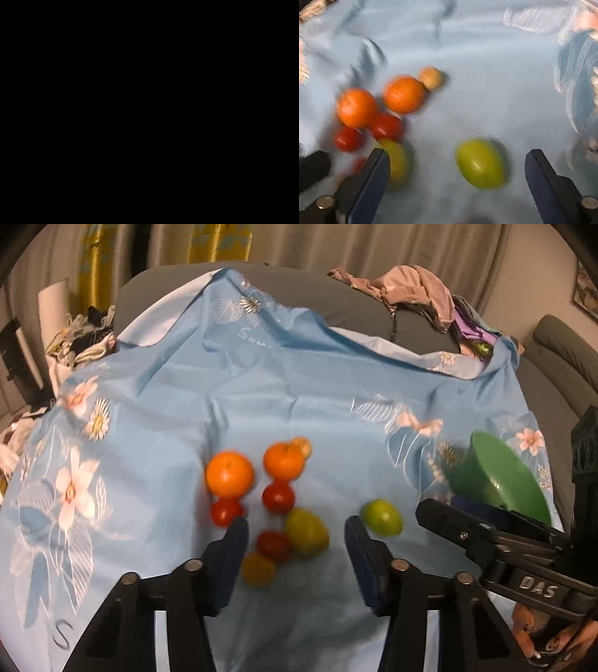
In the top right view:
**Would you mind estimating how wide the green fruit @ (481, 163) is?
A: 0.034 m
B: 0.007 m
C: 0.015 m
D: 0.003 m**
A

